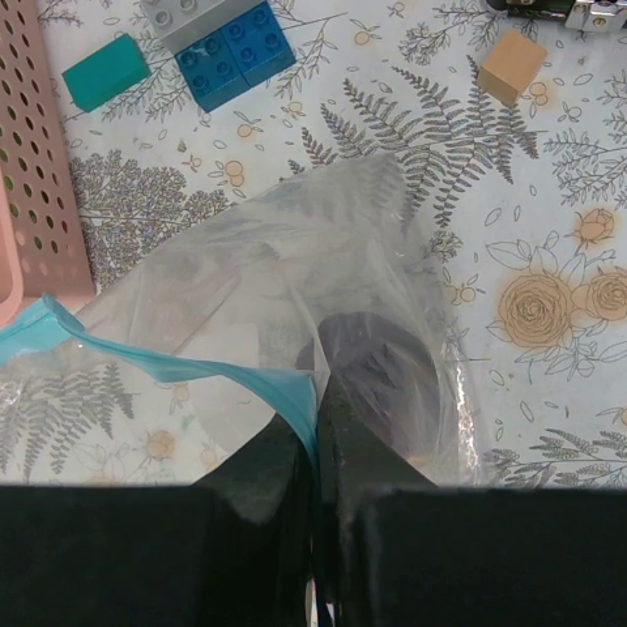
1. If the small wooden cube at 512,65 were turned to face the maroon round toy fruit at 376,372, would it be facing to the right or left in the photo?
left
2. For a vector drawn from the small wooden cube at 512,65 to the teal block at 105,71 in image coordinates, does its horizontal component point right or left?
left
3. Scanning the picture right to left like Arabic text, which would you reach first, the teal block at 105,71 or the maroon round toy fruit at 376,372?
the maroon round toy fruit
